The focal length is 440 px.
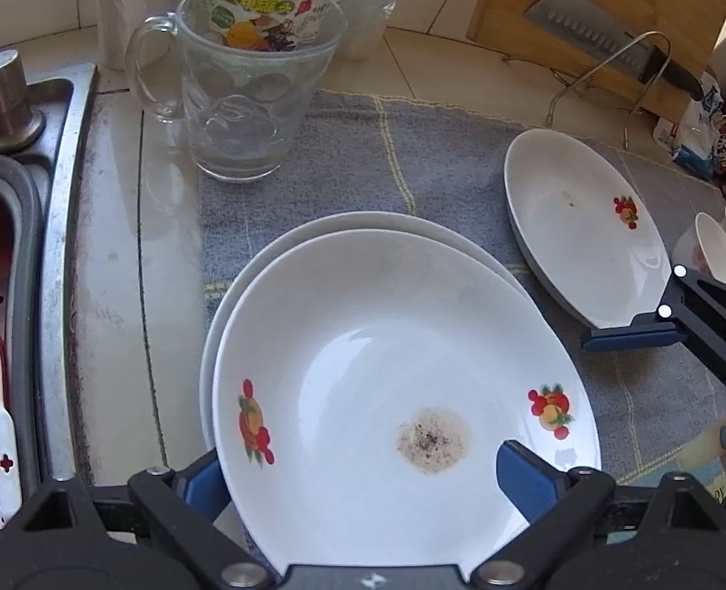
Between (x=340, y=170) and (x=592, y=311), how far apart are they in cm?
20.1

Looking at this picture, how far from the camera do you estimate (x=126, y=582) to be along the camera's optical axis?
4.8 centimetres

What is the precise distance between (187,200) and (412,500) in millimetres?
189

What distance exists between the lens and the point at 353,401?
0.176 meters

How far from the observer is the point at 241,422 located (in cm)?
13.3

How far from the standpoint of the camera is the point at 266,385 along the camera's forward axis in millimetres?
154

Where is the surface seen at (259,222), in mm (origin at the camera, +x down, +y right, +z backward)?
(-39, -55, -229)

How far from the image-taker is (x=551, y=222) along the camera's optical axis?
30.7 cm

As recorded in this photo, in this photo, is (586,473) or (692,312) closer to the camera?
(586,473)

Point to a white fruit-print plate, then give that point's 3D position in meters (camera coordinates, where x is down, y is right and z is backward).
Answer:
(378, 371), at (0.033, 0.007, -0.187)

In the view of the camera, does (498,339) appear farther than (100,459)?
Yes

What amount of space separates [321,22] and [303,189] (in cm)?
12.1

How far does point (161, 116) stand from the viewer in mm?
219

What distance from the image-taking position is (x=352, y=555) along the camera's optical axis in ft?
0.435

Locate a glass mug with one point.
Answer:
[243, 77]

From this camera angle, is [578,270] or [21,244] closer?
[21,244]

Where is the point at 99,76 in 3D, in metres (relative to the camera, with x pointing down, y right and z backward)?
(-0.161, -0.186, -0.242)

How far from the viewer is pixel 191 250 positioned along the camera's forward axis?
0.212 metres

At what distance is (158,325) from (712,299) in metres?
0.280
